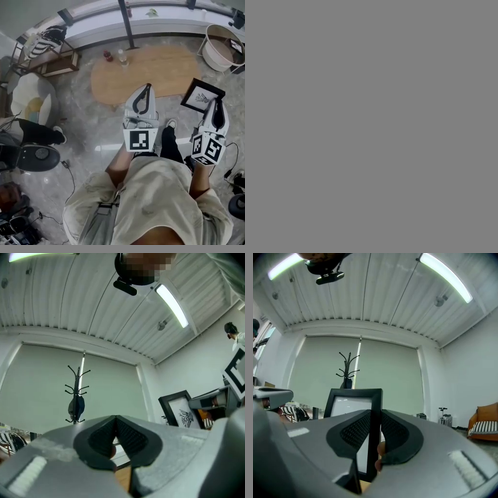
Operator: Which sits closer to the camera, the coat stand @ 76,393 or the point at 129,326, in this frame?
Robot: The coat stand @ 76,393.
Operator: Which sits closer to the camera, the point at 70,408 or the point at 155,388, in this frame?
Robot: The point at 70,408.
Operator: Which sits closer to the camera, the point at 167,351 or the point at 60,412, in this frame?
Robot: The point at 60,412.
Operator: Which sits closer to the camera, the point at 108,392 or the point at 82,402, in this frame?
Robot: The point at 82,402.
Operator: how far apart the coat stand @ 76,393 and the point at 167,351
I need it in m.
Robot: 3.09m.
